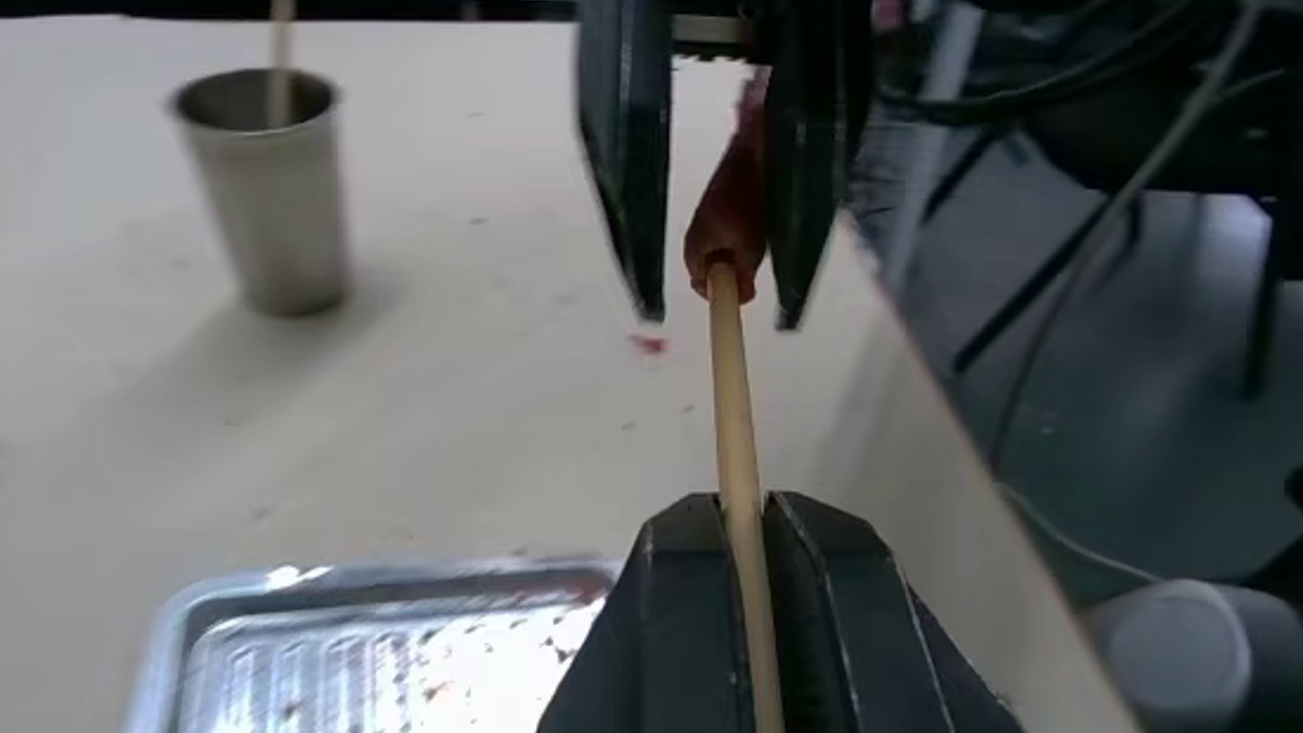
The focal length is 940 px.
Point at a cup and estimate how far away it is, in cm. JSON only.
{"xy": [268, 187], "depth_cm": 36.4}
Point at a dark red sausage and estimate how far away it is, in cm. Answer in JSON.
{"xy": [727, 206], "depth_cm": 13.7}
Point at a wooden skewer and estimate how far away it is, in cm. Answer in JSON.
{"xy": [731, 464], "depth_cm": 10.1}
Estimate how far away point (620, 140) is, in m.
0.120
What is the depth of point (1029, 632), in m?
0.279
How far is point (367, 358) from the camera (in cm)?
36.4
